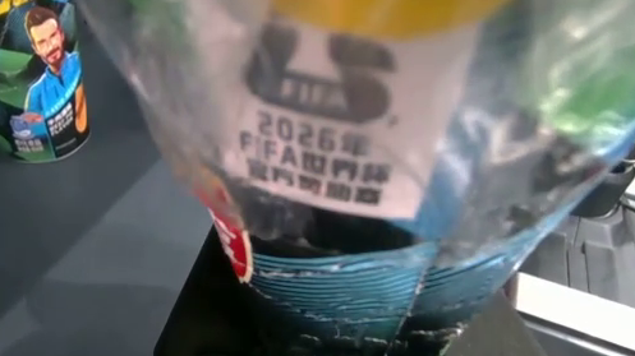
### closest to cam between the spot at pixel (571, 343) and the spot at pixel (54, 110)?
The spot at pixel (54, 110).

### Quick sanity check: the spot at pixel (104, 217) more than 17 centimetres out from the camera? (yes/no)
Yes.

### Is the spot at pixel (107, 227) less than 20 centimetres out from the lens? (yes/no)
No.

